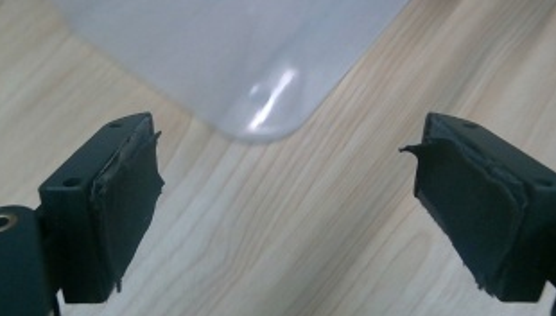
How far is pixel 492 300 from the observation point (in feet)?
0.48

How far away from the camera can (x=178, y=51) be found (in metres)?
0.21

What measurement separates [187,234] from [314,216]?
54mm

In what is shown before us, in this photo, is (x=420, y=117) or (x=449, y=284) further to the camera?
(x=420, y=117)

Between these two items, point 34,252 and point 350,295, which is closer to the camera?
point 34,252

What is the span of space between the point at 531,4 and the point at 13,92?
0.29 meters

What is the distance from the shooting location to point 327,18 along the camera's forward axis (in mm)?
218

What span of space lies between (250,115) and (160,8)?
0.10 metres

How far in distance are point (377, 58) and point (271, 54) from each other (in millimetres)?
55

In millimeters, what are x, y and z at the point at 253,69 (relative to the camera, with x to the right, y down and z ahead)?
(-13, -47, 204)

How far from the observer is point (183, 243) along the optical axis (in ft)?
0.53

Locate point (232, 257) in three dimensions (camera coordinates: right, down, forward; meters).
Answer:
(-0.019, 0.040, 0.158)

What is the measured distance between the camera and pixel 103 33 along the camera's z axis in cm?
22.4

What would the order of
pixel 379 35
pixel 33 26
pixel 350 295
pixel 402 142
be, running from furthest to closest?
pixel 33 26, pixel 379 35, pixel 402 142, pixel 350 295

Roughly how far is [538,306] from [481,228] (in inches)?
3.57

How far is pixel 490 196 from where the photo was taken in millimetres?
79

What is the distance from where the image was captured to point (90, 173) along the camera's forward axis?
7.1cm

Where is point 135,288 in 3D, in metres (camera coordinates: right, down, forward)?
(-0.057, 0.052, 0.154)

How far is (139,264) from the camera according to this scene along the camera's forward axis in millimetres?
158

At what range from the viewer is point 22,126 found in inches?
7.66

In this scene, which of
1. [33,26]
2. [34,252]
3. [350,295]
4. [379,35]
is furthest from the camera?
[33,26]

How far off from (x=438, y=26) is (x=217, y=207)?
15.2 cm

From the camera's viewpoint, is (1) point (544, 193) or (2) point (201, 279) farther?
(2) point (201, 279)
